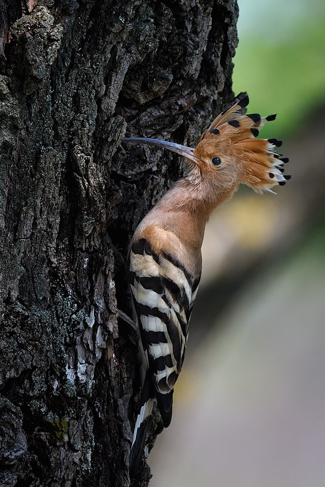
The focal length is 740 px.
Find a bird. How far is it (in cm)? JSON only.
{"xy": [181, 247], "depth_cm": 49.5}
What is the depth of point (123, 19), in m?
0.416
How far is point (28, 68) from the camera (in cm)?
38.0
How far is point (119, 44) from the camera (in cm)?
42.2
